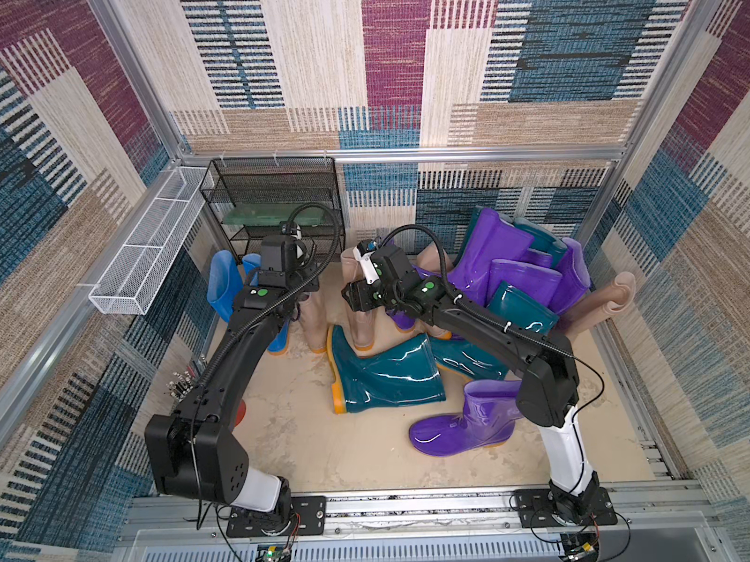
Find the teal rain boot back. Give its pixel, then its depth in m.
(542, 239), 0.925 m
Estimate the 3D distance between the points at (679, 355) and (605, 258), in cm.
36.9
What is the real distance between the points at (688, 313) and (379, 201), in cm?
83.7
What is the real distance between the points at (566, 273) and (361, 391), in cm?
56.8
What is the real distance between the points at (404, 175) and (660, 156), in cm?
64.0
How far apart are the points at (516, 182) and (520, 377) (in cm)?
71.9
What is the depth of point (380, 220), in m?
1.164
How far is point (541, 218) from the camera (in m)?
1.170
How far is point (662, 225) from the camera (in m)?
0.865
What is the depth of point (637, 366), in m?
0.977
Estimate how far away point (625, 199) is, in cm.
100.4
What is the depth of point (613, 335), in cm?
106.8
